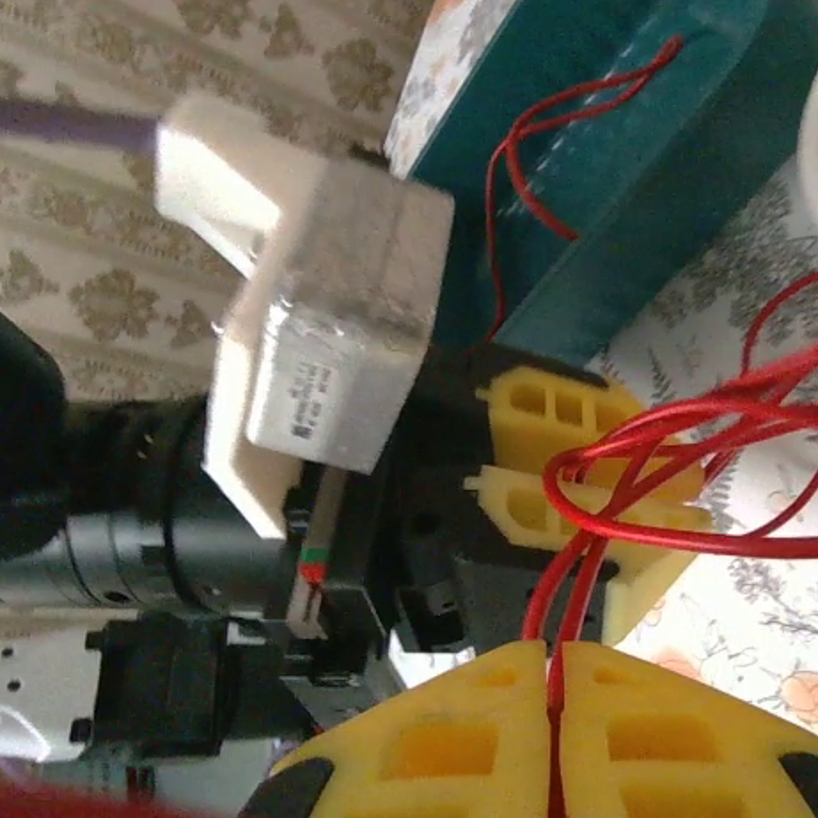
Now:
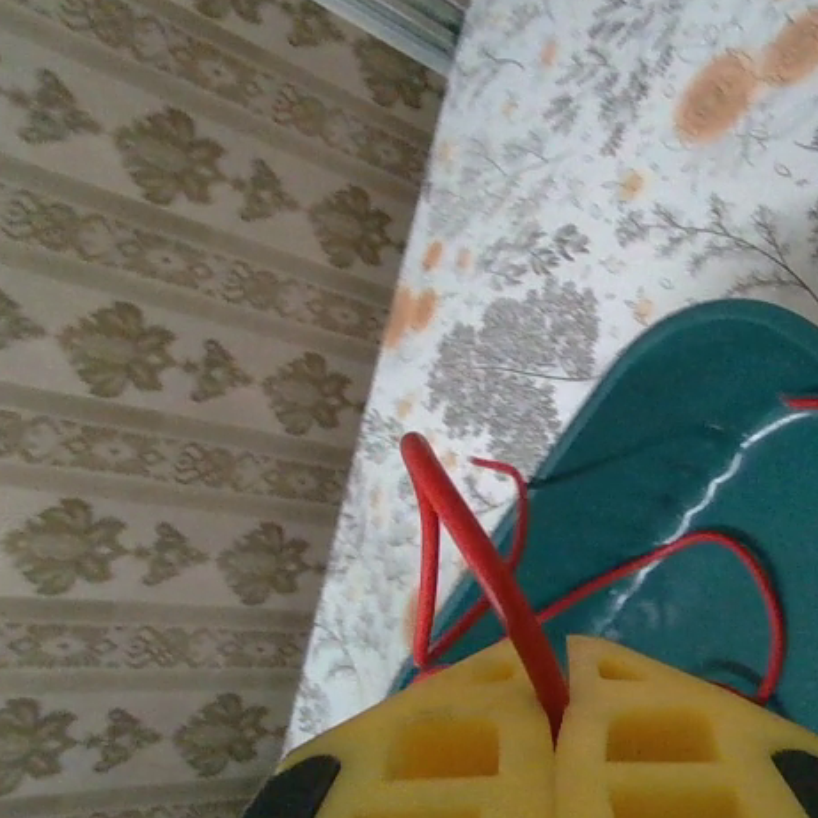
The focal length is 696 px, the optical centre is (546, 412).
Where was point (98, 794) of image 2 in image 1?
[172, 362]
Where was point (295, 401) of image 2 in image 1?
[347, 79]
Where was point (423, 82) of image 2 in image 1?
out of view
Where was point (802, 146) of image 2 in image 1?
out of view
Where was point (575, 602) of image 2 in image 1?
[539, 126]
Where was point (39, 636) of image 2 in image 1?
[137, 223]
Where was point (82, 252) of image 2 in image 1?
out of view
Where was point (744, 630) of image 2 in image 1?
[642, 122]
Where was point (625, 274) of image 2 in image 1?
out of view
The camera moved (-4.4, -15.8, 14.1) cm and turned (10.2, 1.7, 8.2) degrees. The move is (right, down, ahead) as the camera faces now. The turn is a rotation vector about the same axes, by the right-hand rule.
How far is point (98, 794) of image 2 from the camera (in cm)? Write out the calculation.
Same point in image 1: (172, 362)
Lens distortion: small
Without the rotation = (172, 362) rotated by (-10.2, -1.7, -8.2) degrees = (147, 543)
Disparity in y = 543 − 794 = -251 px
Pixels from centre = 543 − 412 = 131 px
Depth = (focal length × move down − pixels from centre × move ahead) ÷ disparity = (696 × (-15.8) − 131 × 14.1) ÷ (-251) = (-10996.8 − 1847.1) ÷ (-251) = -12843.9 ÷ (-251) = 51.2 cm
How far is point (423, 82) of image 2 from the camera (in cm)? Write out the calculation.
Same point in image 1: out of view, so can't triangulate
Depth by eye ≈ 59.0 cm
